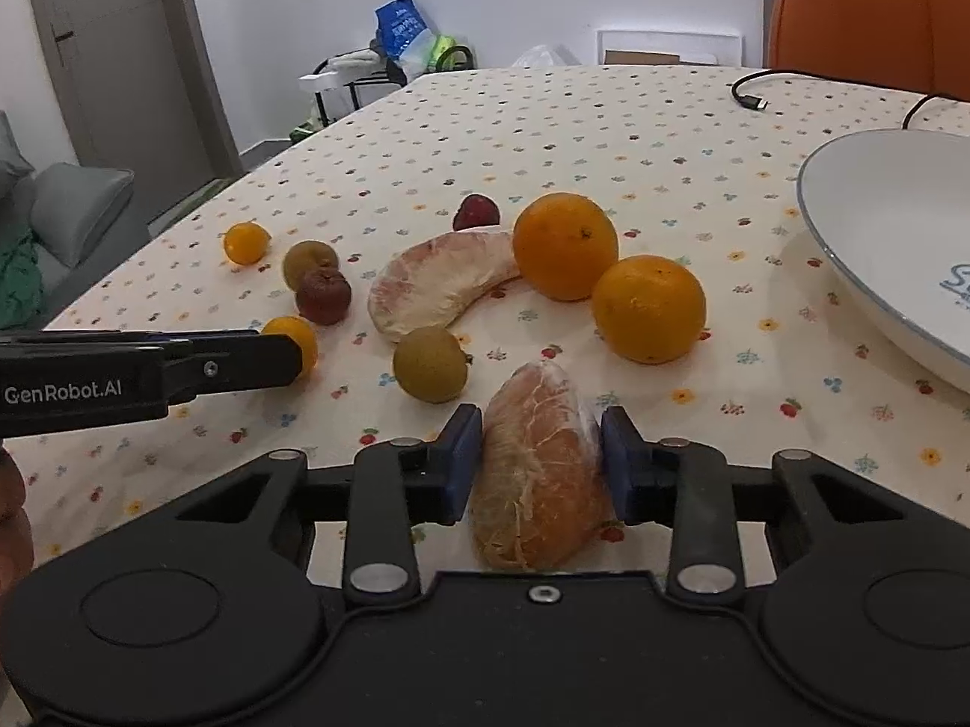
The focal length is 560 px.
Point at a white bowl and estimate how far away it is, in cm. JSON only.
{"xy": [941, 225], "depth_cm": 23.5}
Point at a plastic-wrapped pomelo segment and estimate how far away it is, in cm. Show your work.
Location: (541, 464)
Edge pixels: (481, 464), (599, 469)
Apparent span = √((599 − 481)² + (469 − 464)²) = 118 px
True span ≈ 2.6 cm
Distance = focal length × true span ÷ apparent span = 560 × 2.6 ÷ 118 = 12.3 cm
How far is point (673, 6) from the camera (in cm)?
154.1
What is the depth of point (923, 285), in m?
0.205
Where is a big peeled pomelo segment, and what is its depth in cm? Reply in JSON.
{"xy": [447, 281], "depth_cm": 23.1}
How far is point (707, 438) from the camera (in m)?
0.166
